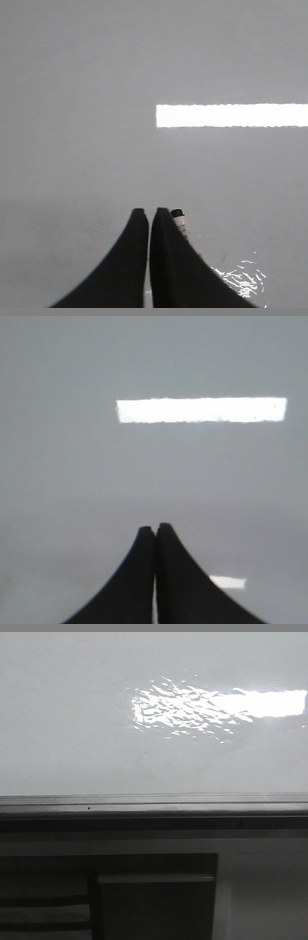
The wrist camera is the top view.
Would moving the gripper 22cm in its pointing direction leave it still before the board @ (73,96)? Yes
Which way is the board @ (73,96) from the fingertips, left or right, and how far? 3.5in left
